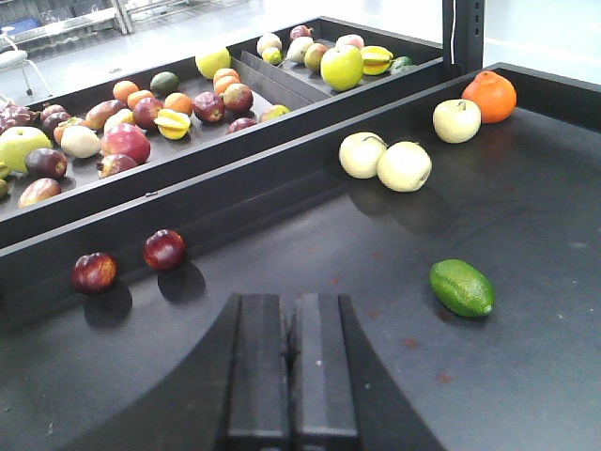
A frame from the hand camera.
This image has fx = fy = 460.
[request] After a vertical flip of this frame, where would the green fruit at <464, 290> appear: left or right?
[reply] right
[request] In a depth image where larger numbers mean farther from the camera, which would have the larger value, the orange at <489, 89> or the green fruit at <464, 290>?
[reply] the orange
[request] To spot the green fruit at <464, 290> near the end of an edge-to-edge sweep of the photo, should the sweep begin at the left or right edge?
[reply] left
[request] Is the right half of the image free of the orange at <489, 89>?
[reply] no
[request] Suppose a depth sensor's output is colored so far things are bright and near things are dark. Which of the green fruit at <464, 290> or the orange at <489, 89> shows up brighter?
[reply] the orange
